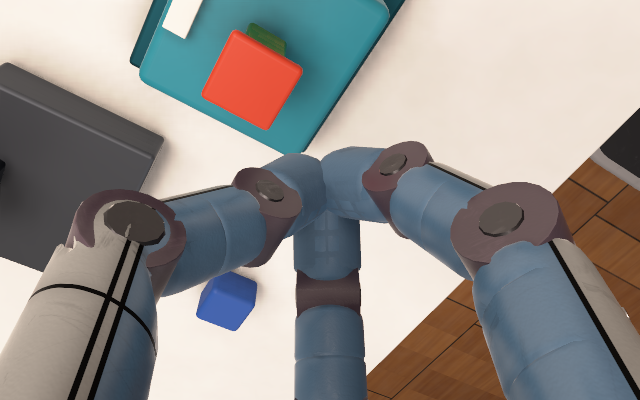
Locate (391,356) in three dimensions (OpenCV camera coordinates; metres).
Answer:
(0.251, 0.549, 1.761)

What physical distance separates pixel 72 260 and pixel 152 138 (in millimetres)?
393

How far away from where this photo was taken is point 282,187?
112 millimetres

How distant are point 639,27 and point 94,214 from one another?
1.538ft

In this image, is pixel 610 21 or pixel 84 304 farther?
pixel 610 21

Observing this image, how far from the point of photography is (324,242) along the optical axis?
0.128m

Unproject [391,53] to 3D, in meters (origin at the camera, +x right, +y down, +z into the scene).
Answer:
(0.060, -0.122, 0.419)

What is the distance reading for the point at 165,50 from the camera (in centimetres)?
33.4

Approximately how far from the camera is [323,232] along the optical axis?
128 mm

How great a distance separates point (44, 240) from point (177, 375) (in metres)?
0.269

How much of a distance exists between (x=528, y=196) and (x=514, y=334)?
0.025 metres

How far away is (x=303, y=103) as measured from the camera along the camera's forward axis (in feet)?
1.171

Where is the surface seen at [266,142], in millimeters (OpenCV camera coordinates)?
(-40, -43, 375)

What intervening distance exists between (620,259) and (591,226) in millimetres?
181

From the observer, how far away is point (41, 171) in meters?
0.429

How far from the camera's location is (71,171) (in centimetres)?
43.0

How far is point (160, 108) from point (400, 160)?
37.6 cm

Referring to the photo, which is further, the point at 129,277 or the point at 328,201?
the point at 328,201

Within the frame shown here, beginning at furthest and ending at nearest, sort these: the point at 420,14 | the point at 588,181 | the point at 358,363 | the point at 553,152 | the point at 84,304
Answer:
the point at 588,181 → the point at 553,152 → the point at 420,14 → the point at 358,363 → the point at 84,304

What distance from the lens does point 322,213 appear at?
12.9 cm

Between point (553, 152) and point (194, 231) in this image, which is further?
point (553, 152)

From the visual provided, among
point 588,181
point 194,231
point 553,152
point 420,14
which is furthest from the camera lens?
point 588,181

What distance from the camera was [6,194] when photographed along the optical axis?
44.2cm
